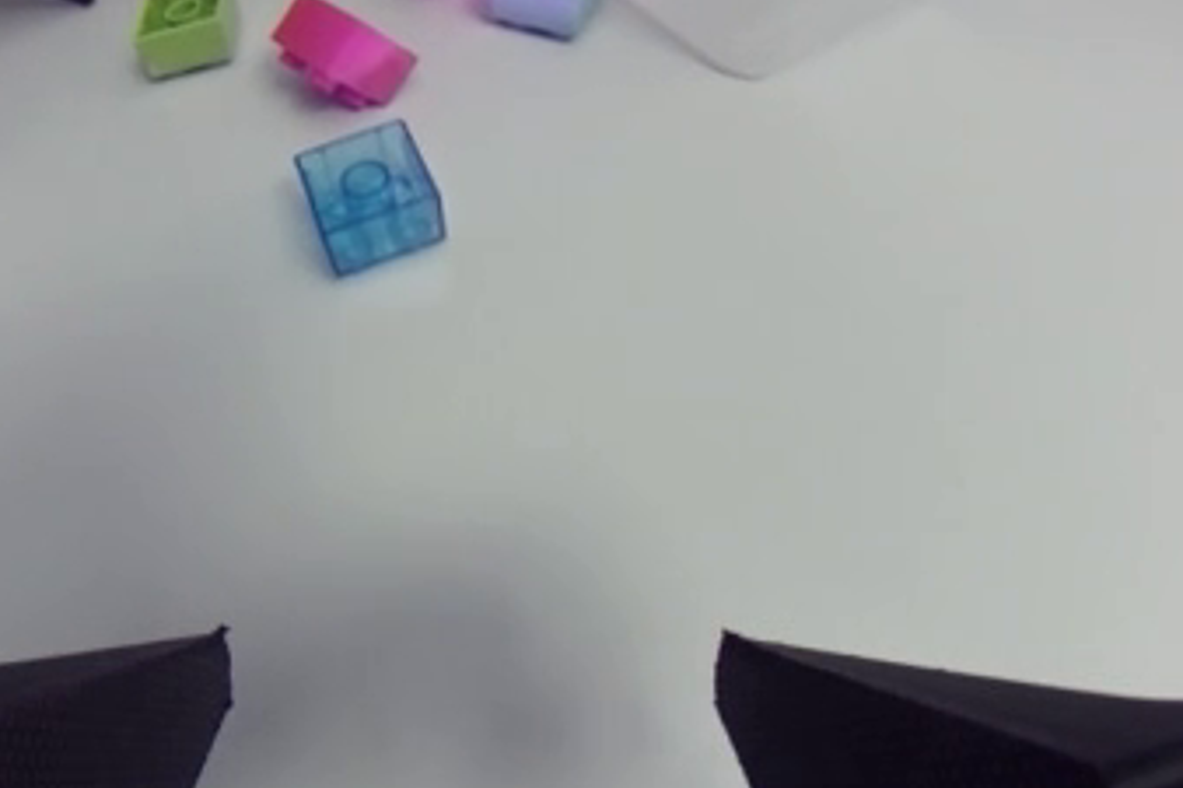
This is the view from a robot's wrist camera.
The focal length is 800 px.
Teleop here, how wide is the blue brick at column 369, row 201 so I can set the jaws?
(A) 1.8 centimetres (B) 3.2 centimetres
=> B
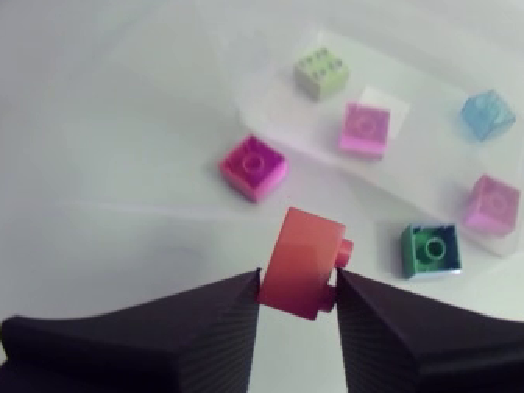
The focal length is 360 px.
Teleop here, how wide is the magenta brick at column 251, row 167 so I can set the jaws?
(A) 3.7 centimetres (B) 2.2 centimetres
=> A
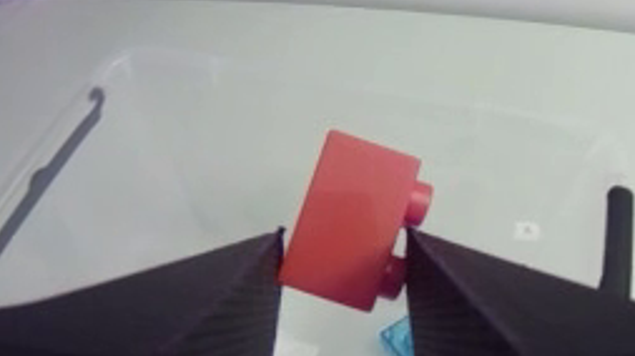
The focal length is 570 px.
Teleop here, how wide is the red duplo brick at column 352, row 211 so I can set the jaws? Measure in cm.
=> 2.0 centimetres
